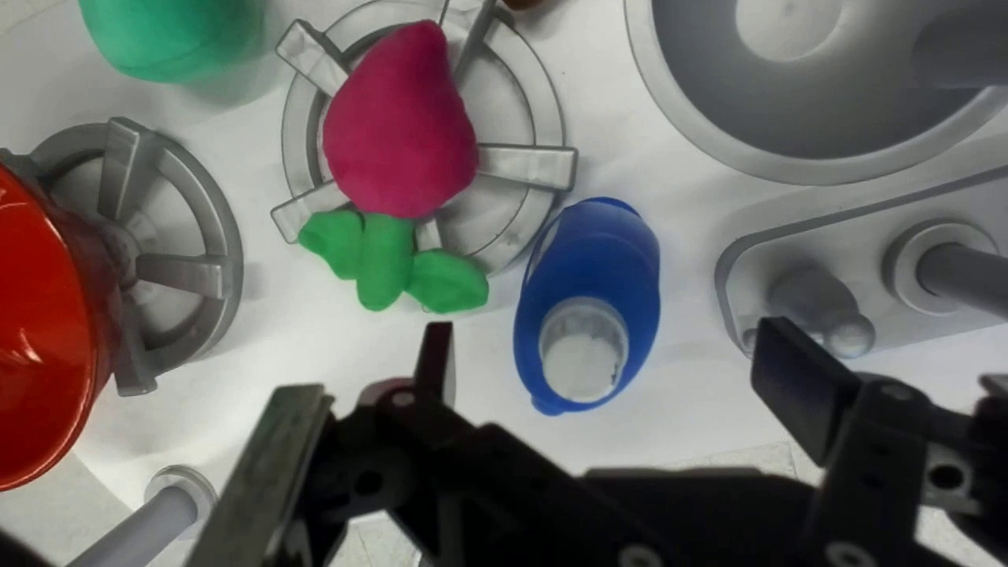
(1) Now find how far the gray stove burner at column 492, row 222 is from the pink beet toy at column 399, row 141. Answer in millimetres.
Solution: 67
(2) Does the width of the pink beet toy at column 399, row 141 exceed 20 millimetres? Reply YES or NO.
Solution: YES.
